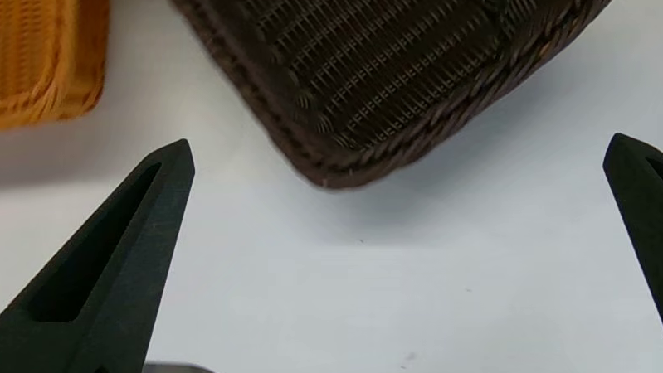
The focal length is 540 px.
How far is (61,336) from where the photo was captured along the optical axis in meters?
0.076

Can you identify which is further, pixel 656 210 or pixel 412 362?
pixel 412 362

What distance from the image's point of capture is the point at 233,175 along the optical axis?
1.355 feet

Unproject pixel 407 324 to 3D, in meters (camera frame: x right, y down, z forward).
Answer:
(0.054, 0.096, 0.375)

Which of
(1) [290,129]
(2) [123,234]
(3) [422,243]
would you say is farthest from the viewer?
(3) [422,243]

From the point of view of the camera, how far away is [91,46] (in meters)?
0.432

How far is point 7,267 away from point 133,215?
41.7 cm

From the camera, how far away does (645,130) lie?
0.370 m

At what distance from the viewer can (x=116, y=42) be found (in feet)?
1.518

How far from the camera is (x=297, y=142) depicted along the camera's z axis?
1.022ft

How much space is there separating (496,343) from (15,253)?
15.06 inches

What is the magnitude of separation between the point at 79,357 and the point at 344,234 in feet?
1.074

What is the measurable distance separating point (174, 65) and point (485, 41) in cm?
25.1

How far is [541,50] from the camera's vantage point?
0.310 metres

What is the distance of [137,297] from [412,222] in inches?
12.27

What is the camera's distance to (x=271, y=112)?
1.031 ft

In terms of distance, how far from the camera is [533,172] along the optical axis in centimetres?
38.0

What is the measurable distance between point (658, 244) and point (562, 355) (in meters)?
0.285

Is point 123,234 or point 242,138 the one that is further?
point 242,138

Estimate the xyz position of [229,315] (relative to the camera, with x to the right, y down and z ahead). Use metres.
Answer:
(-0.073, 0.093, 0.392)

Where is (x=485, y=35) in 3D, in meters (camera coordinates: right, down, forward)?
(0.115, -0.113, 0.392)

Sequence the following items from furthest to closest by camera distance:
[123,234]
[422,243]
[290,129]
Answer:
1. [422,243]
2. [290,129]
3. [123,234]
